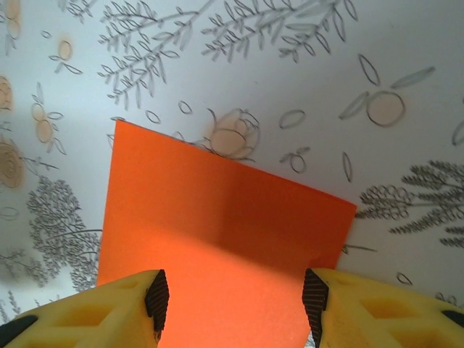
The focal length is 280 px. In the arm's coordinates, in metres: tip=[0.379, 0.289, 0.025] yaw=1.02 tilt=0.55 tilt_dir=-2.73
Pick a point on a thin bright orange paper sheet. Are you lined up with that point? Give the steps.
Thin bright orange paper sheet: at (234, 232)
Going straight down, the gripper lands at: (249, 269)
Gap right in the image ≈ -0.006 m
Gap up in the image ≈ 0.014 m
Image right, in the arm's axes = (cos(yaw), sin(yaw)) = (cos(1.02), sin(1.02)) = (0.523, 0.852)
Image up, in the arm's axes = (-sin(yaw), cos(yaw)) = (-0.852, 0.523)
Move = gap right * image right + gap up * image up = -0.006 * (0.523, 0.852) + 0.014 * (-0.852, 0.523) = (-0.015, 0.002) m
New position = tip + move = (0.379, 0.289) + (-0.015, 0.002) = (0.364, 0.291) m
Length of the move = sqrt((-0.015)^2 + 0.002^2) = 0.015 m
Lined up (within 0.02 m)? 0.015 < 0.02, so yes
